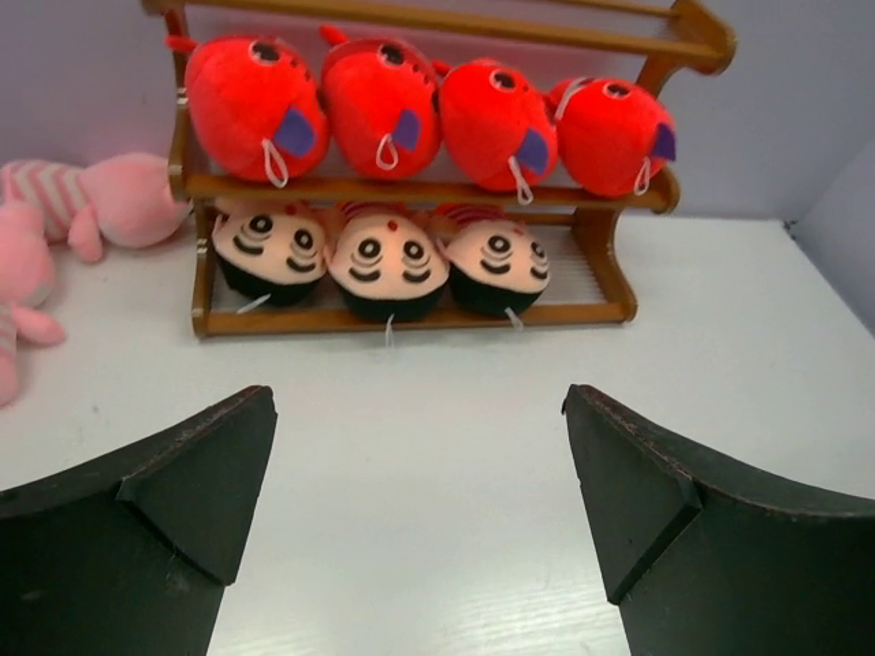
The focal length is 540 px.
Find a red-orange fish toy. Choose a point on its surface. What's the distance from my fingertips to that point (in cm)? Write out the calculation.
Where the fingertips would meet: at (420, 394), depth ≈ 14.9 cm
Red-orange fish toy: at (615, 129), depth ≈ 45.3 cm
Ahead = object depth − fingertip depth = 45.3 − 14.9 = 30.4 cm
Right of the fingertips ≈ 15.5 cm
Down from the fingertips ≈ -19.2 cm
Distance = √(ahead² + right² + down²) = √(30.4² + 15.5² + (-19.2)²) = 39.2 cm
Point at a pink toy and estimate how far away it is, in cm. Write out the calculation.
Pixel: (116, 201)
Edges: (92, 165), (97, 259)
Size in pixels = √((97 − 92)² + (259 − 165)²) = 94 px
True size ≈ 9.8 cm
Depth = focal length × true size / size in pixels = 540 × 9.8 / 94 = 56.3 cm
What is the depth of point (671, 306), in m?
0.69
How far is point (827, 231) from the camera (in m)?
0.86
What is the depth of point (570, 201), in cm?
53.0
